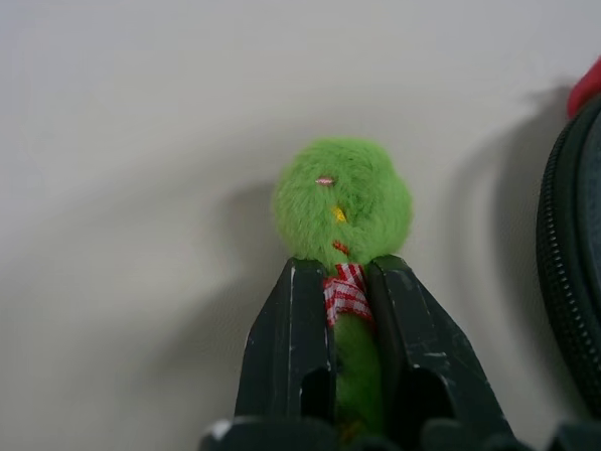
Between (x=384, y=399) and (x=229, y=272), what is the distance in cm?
5.4

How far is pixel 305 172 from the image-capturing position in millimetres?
98

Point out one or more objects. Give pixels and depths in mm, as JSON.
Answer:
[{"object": "zipper tag", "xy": [590, 87], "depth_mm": 133}]

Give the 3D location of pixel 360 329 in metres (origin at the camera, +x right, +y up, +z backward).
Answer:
(0.012, -0.021, -0.080)

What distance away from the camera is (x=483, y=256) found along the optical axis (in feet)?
0.363

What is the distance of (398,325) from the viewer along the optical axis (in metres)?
0.068

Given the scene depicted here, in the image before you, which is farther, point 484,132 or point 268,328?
point 484,132

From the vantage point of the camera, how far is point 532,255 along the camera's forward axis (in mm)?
111

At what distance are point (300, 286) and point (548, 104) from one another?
0.123 metres

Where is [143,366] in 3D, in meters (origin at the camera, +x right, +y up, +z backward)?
(-0.037, -0.033, -0.093)

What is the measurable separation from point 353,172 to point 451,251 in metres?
0.039

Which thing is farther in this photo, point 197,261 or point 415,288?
point 197,261

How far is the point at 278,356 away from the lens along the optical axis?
6.4 cm

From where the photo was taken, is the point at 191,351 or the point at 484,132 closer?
the point at 191,351

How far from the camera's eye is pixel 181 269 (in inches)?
4.27

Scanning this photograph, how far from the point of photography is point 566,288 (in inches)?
3.61

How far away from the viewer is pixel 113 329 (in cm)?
9.9

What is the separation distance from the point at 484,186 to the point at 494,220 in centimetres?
1.3
